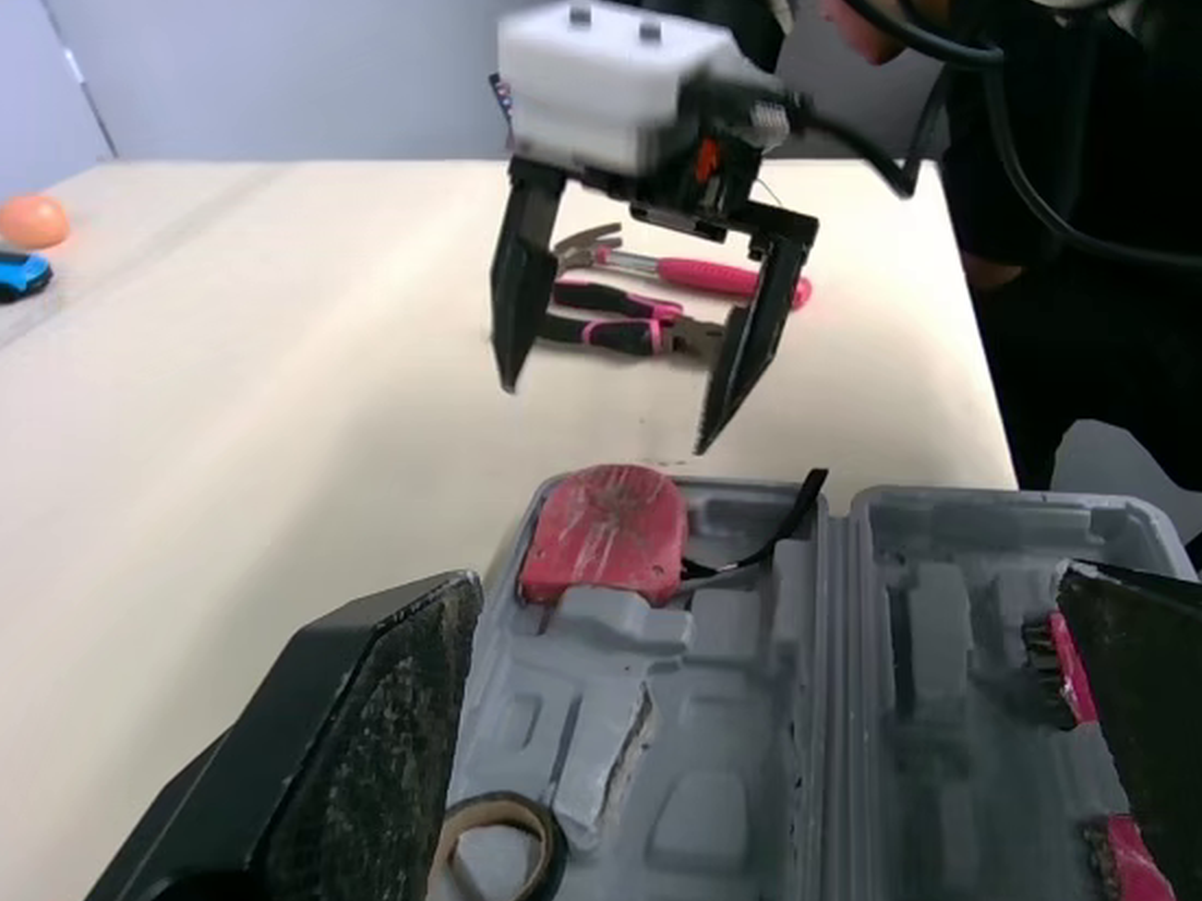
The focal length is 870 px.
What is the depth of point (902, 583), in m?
0.291
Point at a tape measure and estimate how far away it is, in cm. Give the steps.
Location: (605, 531)
Edges: (535, 534), (686, 534)
Apparent span = 686 - 535 = 151 px
Physical span ~ 5.4 cm
Depth = focal length * physical span / apparent span = 870 * 5.4 / 151 = 31.1 cm
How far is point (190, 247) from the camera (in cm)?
59.7
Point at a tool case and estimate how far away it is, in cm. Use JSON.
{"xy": [954, 705], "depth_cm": 25.4}
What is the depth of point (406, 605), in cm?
8.2
